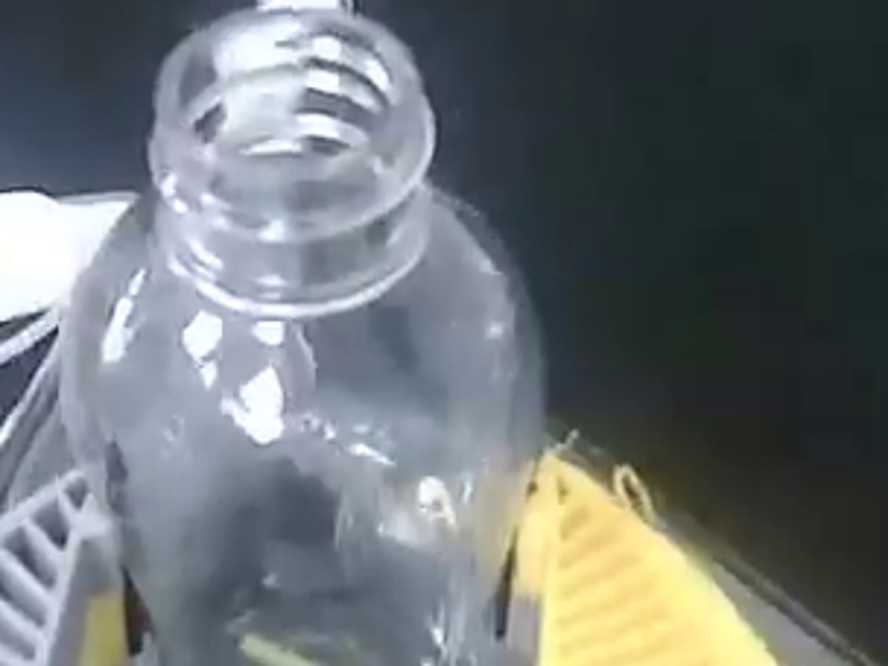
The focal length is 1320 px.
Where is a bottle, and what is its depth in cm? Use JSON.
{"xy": [302, 354], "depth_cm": 10.2}
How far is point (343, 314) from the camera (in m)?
0.101
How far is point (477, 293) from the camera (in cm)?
10.9
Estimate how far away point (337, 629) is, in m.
0.118
